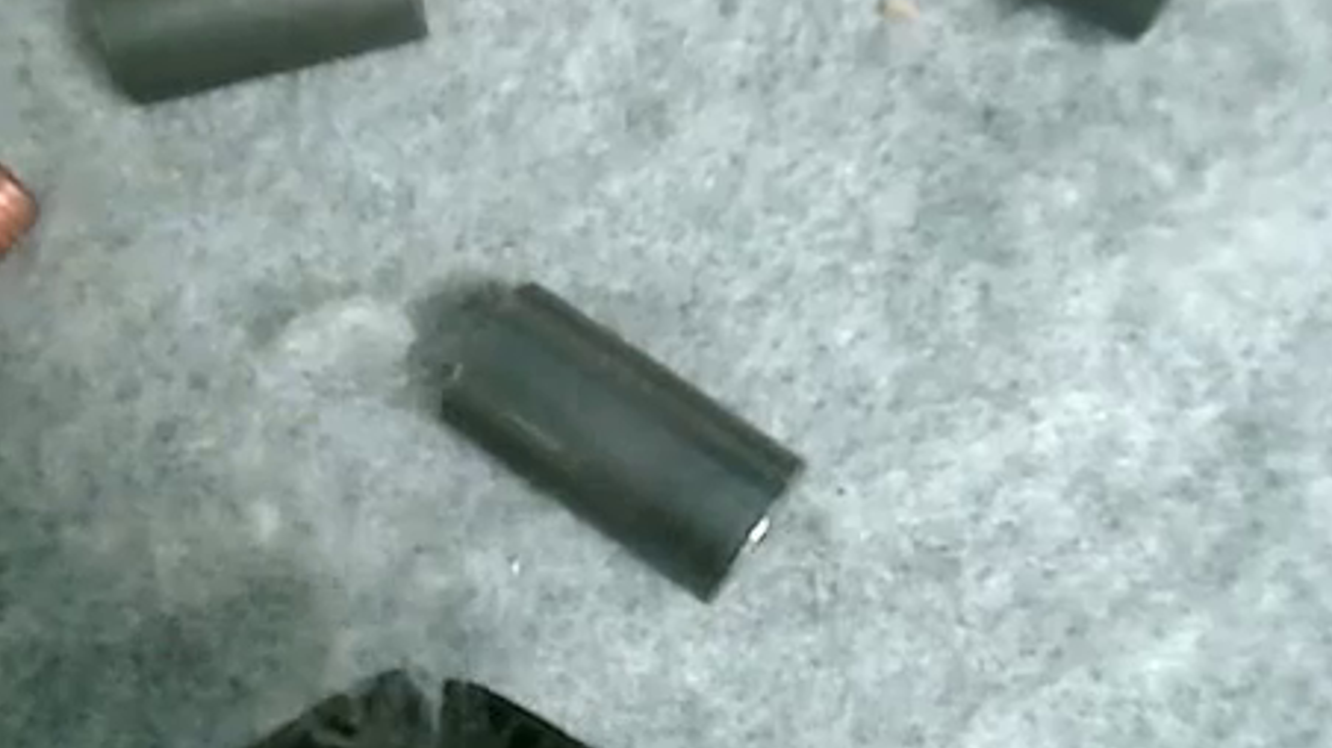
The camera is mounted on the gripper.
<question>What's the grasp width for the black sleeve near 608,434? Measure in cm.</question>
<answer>1.7 cm</answer>
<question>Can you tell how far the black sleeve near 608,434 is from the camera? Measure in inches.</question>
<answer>5.2 in</answer>
